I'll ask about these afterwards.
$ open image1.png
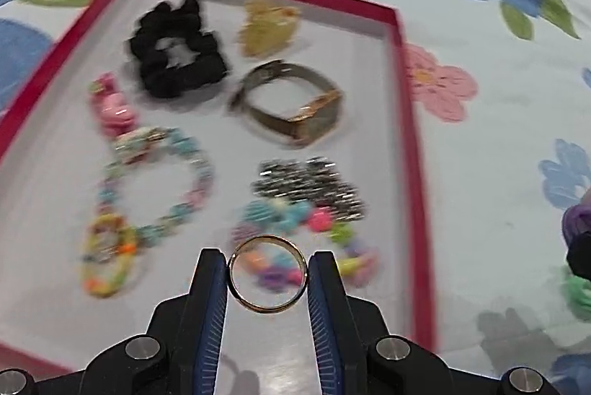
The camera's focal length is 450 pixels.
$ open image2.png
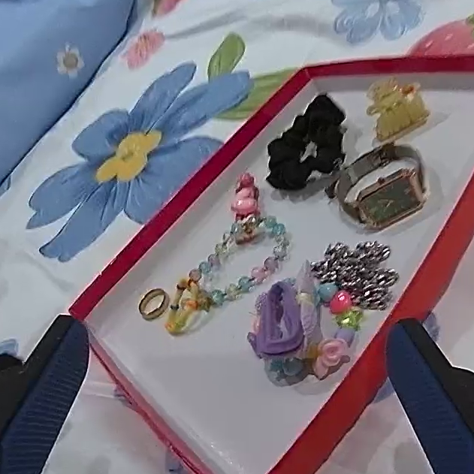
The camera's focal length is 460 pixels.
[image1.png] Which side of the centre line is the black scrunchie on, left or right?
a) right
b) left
b)
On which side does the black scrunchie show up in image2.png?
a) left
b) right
b)
